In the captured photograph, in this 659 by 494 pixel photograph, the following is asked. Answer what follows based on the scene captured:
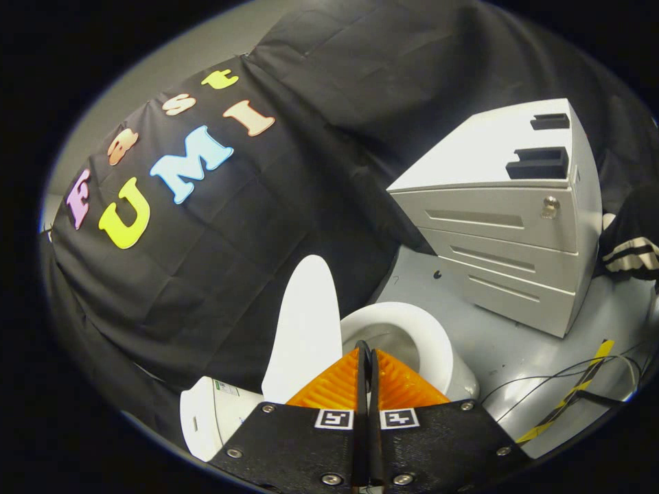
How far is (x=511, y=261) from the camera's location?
0.30 metres

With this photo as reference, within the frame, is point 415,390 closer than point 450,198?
Yes

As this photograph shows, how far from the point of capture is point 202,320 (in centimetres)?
87.1

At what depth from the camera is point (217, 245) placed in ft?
2.98

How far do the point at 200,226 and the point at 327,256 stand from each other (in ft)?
2.08

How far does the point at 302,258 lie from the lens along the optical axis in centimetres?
105.7

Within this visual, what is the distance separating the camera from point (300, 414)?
0.204 feet

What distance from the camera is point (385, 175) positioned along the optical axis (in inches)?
41.81

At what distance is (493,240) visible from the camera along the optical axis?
0.30 m

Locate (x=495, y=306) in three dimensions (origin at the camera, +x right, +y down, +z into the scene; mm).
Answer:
(464, 194, 489)

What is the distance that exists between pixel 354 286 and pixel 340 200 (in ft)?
1.72

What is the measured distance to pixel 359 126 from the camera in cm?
89.5

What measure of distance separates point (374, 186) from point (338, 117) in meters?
0.47

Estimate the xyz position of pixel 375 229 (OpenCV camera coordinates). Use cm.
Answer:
(25.4, -11.5, 124.5)

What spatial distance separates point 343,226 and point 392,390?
1.08 m

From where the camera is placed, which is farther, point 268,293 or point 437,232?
point 268,293

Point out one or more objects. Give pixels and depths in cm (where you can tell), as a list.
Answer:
- white drawer cabinet [509, 226]: 24.4 cm
- toilet tank [210, 414]
- round lock [549, 207]
- raised toilet lid [303, 329]

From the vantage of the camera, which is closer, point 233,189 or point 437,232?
point 437,232
